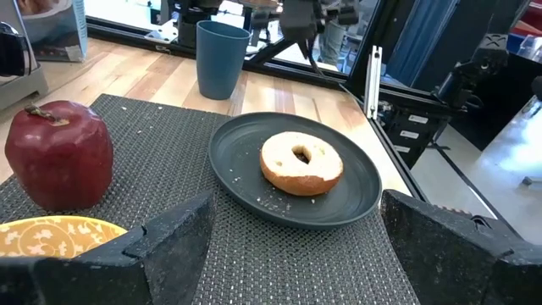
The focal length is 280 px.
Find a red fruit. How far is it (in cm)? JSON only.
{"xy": [59, 146], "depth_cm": 17.9}
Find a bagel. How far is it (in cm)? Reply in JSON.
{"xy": [306, 176], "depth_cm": 27.5}
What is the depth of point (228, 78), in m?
0.419
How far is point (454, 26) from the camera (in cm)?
279.7
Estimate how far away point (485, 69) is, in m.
0.570
